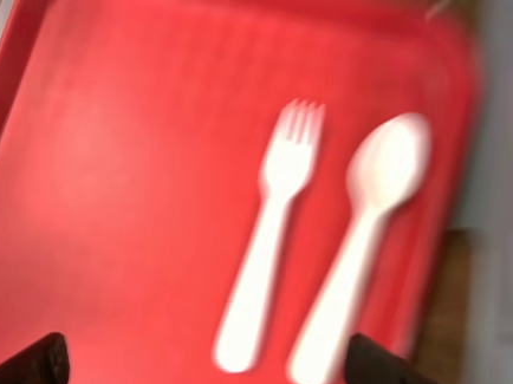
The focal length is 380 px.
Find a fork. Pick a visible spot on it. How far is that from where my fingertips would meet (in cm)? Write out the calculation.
Where the fingertips would meet: pixel (205, 352), depth: about 9.5 cm
Fork: pixel (268, 241), depth: about 22.5 cm
Forward = object depth - fingertip depth = 22.5 - 9.5 = 13.0 cm
Right of the fingertips: about 3.7 cm
Down from the fingertips: about -1.7 cm
Total distance = sqrt(forward^2 + right^2 + down^2) = sqrt(13.0^2 + 3.7^2 + (-1.7)^2) = 13.6 cm
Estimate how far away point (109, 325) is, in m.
0.243
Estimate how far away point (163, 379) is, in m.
0.233
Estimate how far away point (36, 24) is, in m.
0.276
